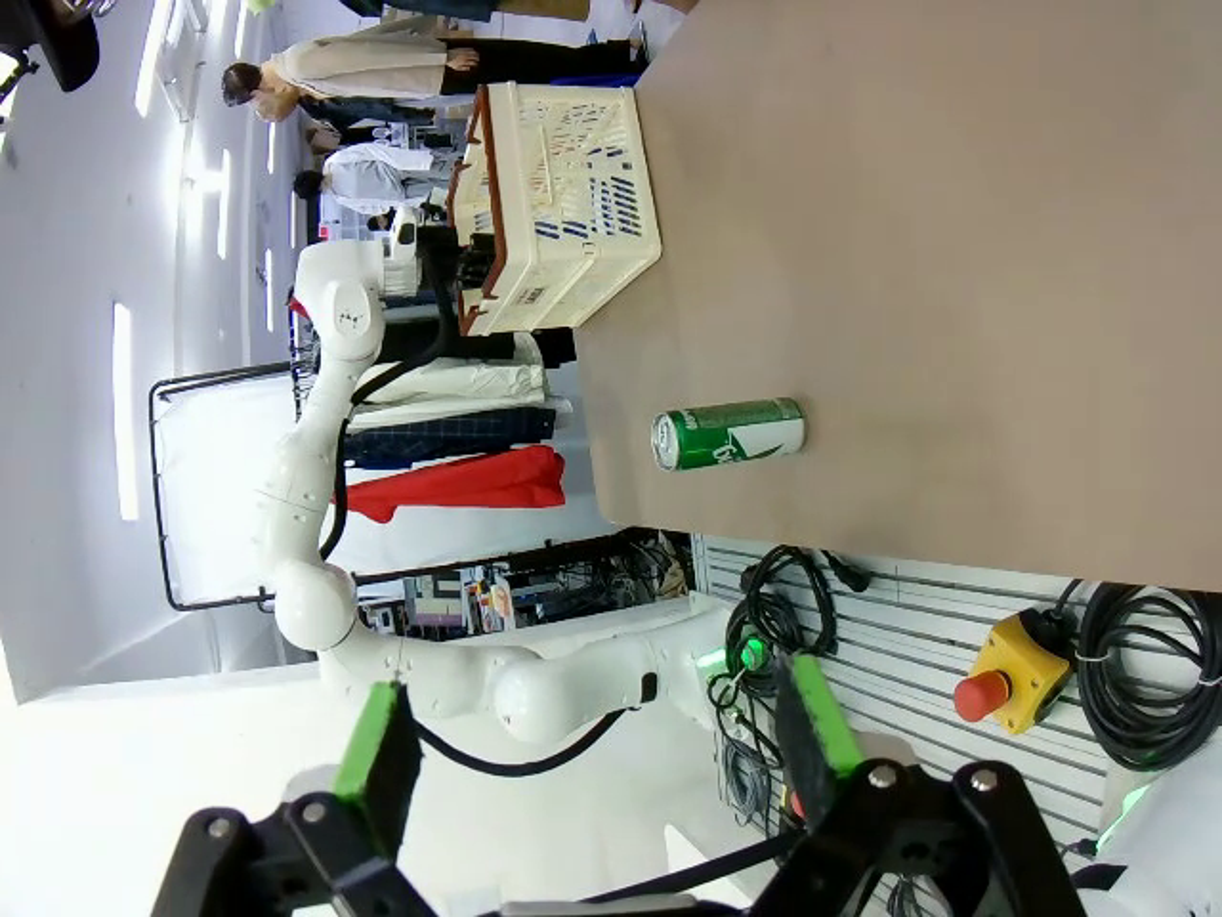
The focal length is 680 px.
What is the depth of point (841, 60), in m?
0.455
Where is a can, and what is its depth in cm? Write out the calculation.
Position in the image: (718, 434)
Endpoints: (652, 444), (805, 422)
Size in pixels = √((805 - 652)² + (444 - 422)²) = 155 px
True size ≈ 13.9 cm
Distance = focal length × true size / size in pixels = 680 × 13.9 / 155 = 61.0 cm
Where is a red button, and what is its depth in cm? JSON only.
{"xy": [982, 692], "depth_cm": 47.5}
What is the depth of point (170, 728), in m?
1.639
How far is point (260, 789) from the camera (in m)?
1.716
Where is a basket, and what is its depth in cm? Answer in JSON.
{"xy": [548, 180], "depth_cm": 77.4}
